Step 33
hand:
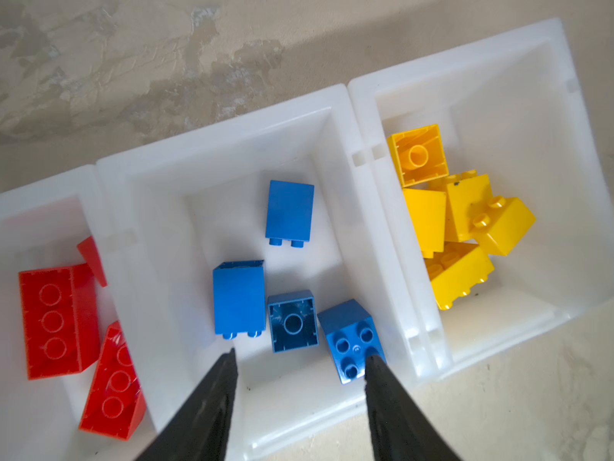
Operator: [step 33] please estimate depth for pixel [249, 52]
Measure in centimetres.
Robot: ~19.2 centimeters.
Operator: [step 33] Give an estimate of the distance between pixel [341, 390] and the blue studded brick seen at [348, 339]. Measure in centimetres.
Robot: ~3.1 centimeters.
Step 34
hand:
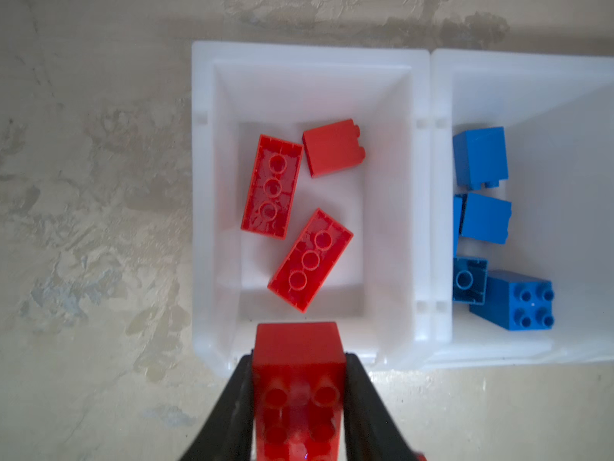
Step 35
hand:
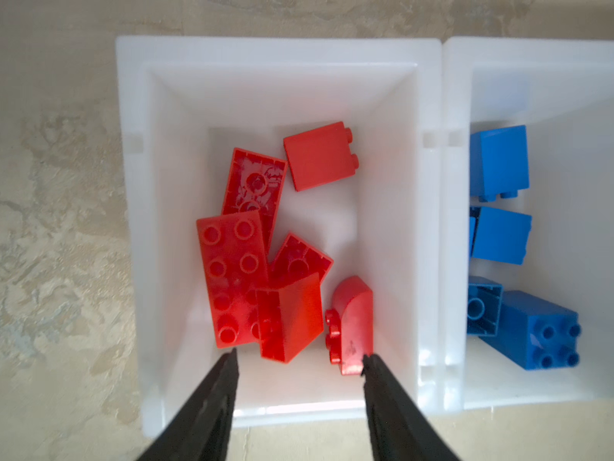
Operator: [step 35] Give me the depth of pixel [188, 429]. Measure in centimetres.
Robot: ~6.3 centimeters.
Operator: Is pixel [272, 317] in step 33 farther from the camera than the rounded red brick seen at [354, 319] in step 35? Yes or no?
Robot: Yes.
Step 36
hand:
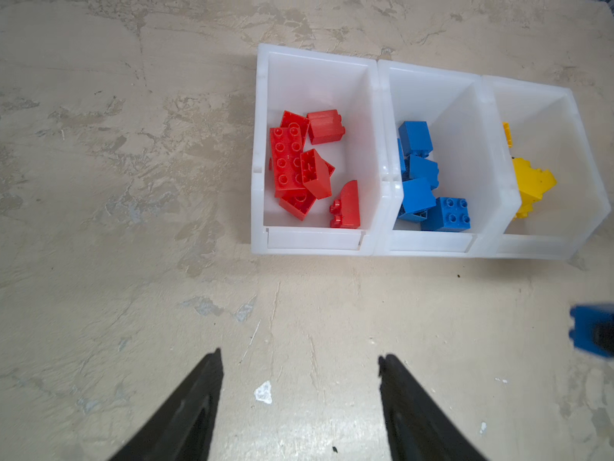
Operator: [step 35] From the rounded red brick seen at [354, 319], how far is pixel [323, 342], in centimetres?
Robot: ~4.1 centimeters.
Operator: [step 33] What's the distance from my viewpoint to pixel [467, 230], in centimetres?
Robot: ~17.5 centimeters.
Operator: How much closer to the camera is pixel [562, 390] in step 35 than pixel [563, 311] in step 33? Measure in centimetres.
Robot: 2.3 centimeters.
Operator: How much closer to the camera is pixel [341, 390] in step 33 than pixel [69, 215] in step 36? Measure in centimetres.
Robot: 8.1 centimeters.
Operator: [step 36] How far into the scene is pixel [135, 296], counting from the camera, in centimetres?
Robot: ~24.0 centimeters.
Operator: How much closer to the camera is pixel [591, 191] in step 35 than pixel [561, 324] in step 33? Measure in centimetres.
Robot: 2.6 centimeters.
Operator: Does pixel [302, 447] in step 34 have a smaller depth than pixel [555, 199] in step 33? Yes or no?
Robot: Yes.
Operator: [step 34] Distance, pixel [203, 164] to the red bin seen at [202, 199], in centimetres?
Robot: ~1.6 centimeters.
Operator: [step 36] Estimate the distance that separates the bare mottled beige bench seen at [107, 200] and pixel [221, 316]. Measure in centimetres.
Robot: ~15.9 centimeters.
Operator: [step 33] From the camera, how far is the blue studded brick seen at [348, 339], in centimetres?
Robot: ~16.2 centimeters.
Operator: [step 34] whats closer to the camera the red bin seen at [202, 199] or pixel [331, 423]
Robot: Pixel [331, 423].
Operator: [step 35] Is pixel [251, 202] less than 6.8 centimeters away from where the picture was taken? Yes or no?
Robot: No.
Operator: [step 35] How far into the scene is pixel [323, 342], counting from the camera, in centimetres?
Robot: ~18.1 centimeters.
